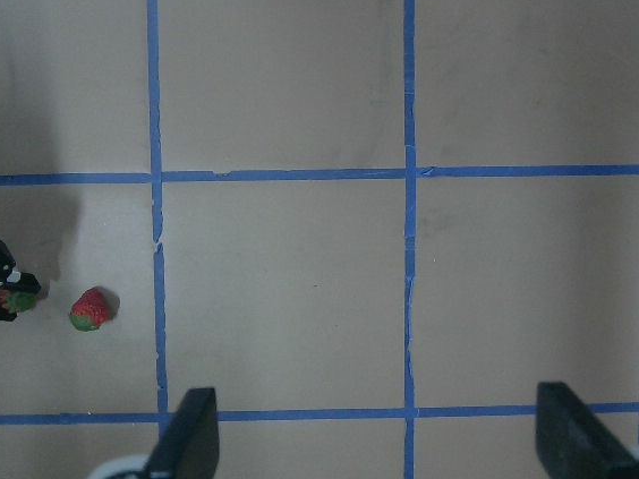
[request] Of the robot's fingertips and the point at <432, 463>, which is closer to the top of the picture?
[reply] the robot's fingertips
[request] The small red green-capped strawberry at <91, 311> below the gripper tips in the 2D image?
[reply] no
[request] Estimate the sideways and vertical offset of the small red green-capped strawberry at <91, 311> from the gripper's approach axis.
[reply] 24.0 cm left; 7.2 cm down
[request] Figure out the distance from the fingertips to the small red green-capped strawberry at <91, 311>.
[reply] approx 40.5 cm
